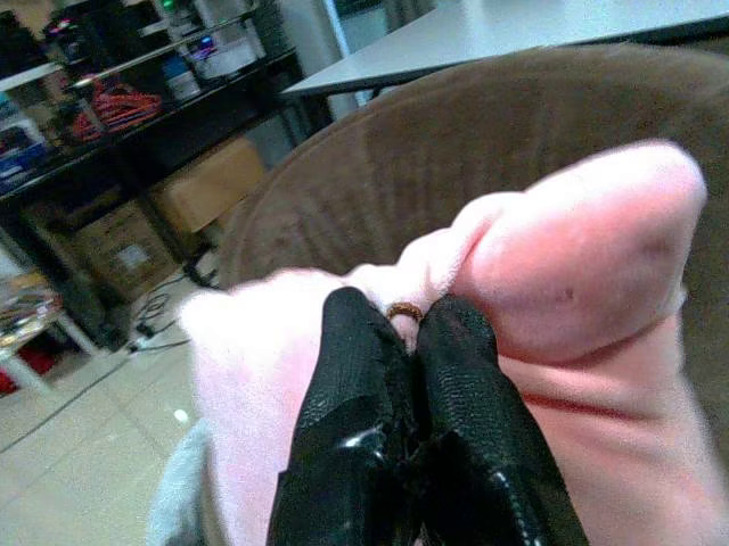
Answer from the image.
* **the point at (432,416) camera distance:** 6.5 centimetres
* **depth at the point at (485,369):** 6.9 centimetres
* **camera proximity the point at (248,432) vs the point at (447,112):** the point at (248,432)
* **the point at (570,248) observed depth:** 8.4 centimetres
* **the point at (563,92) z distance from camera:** 55.7 centimetres
